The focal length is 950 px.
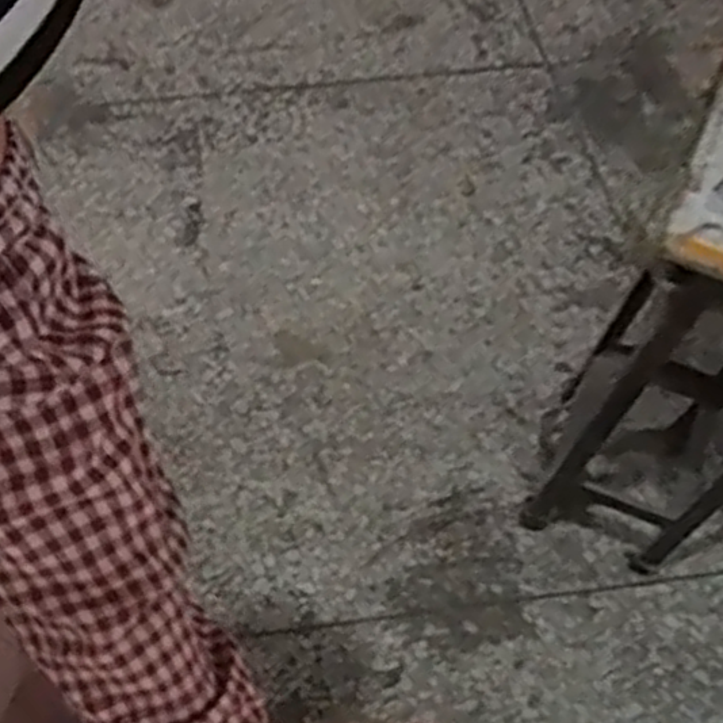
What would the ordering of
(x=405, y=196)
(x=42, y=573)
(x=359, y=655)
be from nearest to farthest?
(x=42, y=573), (x=359, y=655), (x=405, y=196)

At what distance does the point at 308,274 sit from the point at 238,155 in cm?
31.6

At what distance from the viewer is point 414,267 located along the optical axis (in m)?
1.700

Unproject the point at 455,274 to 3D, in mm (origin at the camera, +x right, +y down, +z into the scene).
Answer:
(150, -136, 1692)

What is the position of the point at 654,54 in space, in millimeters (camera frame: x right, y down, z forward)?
(564, -584, 2138)

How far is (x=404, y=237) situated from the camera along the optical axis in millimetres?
1749

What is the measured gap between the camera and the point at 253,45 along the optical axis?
2051 mm

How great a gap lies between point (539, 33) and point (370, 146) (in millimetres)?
531

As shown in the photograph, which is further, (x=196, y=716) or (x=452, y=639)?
(x=452, y=639)

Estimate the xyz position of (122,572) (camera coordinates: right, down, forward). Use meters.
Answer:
(-0.093, 0.082, 0.356)

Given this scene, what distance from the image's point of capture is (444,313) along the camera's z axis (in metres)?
1.651

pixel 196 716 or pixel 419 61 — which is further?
pixel 419 61

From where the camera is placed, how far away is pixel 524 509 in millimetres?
1443

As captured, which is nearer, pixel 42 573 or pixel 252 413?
pixel 42 573

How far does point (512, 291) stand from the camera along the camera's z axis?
171.5cm

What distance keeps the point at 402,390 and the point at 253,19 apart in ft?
3.116

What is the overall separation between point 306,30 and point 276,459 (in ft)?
3.395

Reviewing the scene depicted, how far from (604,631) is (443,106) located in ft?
3.621

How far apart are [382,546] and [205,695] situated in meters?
0.995

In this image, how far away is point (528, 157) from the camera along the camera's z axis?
193.2cm

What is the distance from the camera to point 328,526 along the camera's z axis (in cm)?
137.0

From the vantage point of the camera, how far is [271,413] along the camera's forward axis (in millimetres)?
1477

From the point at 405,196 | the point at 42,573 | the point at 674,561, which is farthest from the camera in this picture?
the point at 405,196
